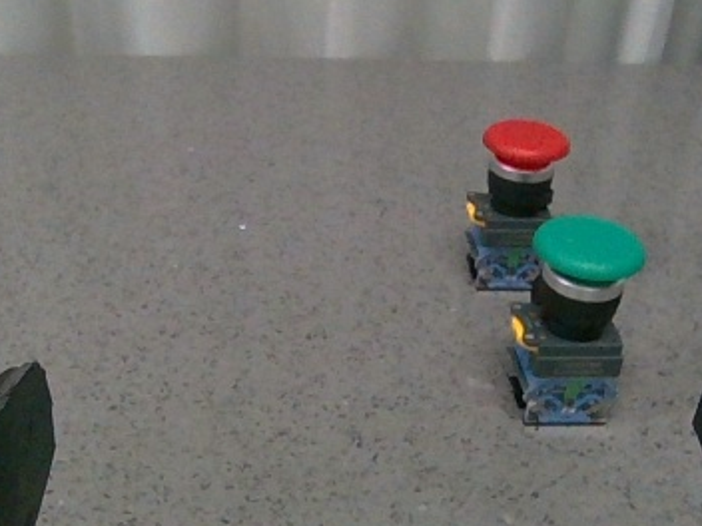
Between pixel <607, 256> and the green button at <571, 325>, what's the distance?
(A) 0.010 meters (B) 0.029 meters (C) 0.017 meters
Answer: (B)
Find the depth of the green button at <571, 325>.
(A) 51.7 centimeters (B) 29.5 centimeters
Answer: (B)
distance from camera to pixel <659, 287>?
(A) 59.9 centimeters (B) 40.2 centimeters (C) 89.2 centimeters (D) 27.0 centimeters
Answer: (B)
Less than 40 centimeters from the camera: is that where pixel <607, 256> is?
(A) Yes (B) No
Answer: (A)
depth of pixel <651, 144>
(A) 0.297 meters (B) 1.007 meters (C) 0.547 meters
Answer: (C)
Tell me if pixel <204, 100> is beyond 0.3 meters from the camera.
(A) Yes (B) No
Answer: (A)
